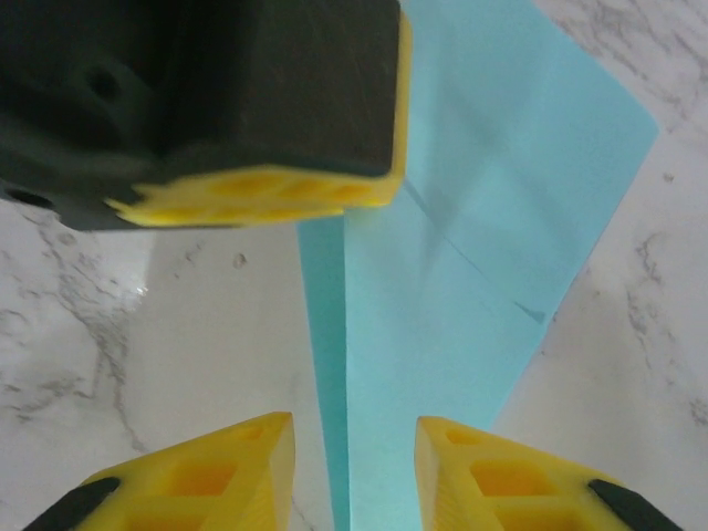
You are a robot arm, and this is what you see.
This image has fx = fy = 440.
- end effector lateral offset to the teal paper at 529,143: Right: 6.3 cm
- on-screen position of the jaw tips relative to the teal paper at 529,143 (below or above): Below
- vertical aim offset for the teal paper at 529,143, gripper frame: Up: 4.7 cm
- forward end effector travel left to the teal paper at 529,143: 9.5 cm
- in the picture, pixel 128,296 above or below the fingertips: Above
